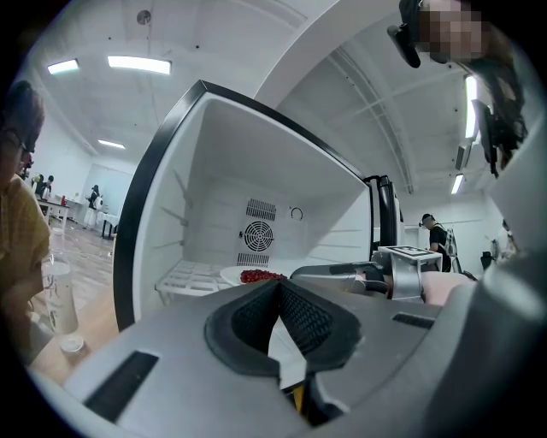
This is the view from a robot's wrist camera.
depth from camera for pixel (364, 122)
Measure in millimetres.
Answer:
1818 millimetres
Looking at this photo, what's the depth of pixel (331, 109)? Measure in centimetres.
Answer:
178.4 centimetres
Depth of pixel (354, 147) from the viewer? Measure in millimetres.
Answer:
2488 millimetres
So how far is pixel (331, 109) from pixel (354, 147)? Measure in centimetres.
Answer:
113.0 centimetres
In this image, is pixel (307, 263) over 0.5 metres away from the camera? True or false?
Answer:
False
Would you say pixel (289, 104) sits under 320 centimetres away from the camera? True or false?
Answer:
True
